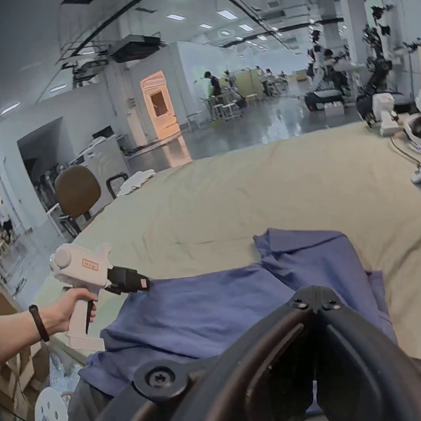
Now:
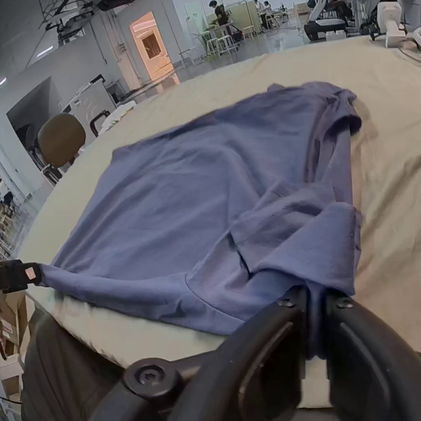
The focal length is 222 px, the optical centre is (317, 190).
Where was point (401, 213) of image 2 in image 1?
[392, 293]
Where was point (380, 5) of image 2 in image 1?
[375, 96]
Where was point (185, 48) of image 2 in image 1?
[192, 111]
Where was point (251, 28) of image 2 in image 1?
[254, 96]
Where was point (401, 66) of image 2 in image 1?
[394, 163]
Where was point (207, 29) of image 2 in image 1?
[213, 95]
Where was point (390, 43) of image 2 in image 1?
[384, 133]
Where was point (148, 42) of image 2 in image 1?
[156, 99]
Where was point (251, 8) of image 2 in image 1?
[254, 75]
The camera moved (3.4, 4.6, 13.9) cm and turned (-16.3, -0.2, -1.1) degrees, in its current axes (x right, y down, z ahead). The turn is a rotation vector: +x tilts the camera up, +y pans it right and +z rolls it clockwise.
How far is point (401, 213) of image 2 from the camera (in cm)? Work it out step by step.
Match in image 1: (392, 293)
Lens distortion: too large to triangulate
Depth ~ 21.1 cm
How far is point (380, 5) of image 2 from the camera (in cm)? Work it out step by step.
Match in image 1: (375, 96)
Lens distortion: too large to triangulate
Depth ~ 64.0 cm
